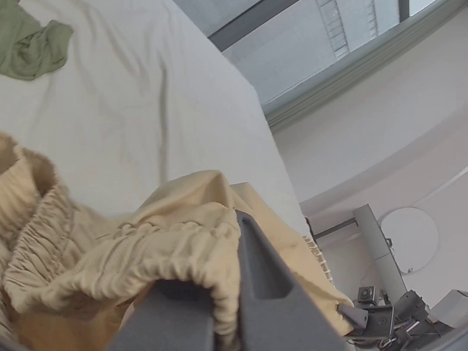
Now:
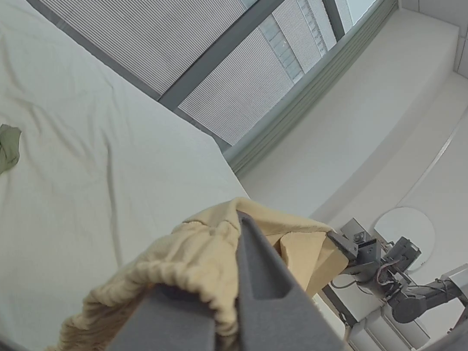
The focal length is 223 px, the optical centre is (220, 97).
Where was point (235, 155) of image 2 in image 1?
[271, 111]
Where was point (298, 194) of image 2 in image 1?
[322, 165]
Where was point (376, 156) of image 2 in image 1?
[408, 150]
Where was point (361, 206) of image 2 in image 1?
[377, 195]
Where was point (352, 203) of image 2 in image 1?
[370, 189]
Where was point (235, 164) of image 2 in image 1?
[267, 121]
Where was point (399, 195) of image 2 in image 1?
[417, 196]
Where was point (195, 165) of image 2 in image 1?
[239, 111]
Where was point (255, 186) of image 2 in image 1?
[282, 147]
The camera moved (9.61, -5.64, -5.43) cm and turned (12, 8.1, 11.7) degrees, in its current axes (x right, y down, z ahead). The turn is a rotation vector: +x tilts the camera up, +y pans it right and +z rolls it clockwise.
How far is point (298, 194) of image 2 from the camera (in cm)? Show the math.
Same point in image 1: (322, 165)
Lens distortion: too large to triangulate
Depth ≈ 184.4 cm
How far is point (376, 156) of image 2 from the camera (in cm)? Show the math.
Same point in image 1: (408, 150)
Lens distortion: too large to triangulate
Depth ≈ 175.0 cm
